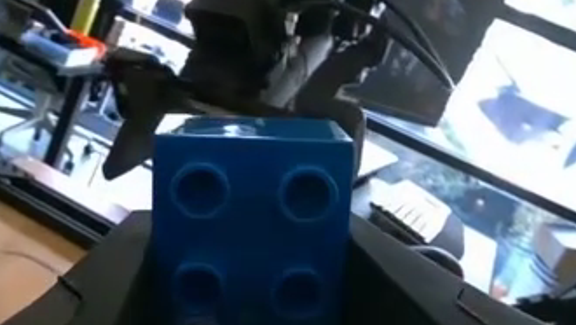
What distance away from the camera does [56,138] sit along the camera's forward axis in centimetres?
235.5

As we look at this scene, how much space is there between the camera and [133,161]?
0.395 metres

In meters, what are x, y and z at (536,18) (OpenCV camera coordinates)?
(1.337, -0.794, 3.334)

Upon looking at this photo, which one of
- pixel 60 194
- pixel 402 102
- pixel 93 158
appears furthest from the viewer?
pixel 93 158

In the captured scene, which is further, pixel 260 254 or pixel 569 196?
pixel 569 196

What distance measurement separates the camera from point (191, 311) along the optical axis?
0.299 feet

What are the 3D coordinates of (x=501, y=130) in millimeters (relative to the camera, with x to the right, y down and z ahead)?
(1194, -189, 3466)

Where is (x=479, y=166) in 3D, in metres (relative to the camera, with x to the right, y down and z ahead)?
(1.080, 0.022, 3.501)

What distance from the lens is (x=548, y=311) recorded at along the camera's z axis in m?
0.663

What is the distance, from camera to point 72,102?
2.283 metres

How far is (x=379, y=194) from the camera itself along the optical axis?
1357mm

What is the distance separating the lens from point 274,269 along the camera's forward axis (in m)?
0.092

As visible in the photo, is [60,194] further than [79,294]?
Yes

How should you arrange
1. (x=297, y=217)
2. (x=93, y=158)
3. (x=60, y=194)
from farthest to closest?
(x=93, y=158) → (x=60, y=194) → (x=297, y=217)

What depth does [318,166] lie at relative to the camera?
89 millimetres

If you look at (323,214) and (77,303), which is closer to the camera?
(77,303)

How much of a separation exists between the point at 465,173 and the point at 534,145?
15.77 inches

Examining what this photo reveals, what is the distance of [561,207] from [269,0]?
3.484 metres

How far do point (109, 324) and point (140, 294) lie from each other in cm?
1.5

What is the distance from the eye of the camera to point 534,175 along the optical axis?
348.7 centimetres

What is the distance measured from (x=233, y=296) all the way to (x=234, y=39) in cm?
29.9

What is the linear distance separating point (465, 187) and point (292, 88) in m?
3.270

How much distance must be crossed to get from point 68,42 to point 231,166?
88.38 inches
